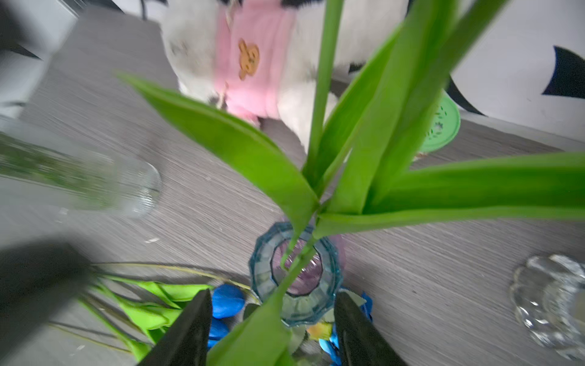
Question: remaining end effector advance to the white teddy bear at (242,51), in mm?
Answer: 227 mm

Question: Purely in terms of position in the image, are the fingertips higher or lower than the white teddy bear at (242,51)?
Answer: lower

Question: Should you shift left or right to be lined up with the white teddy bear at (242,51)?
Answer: left

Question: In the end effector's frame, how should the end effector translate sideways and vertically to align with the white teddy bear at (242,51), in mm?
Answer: left by 50 mm, up by 112 mm

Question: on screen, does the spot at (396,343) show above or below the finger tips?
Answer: below

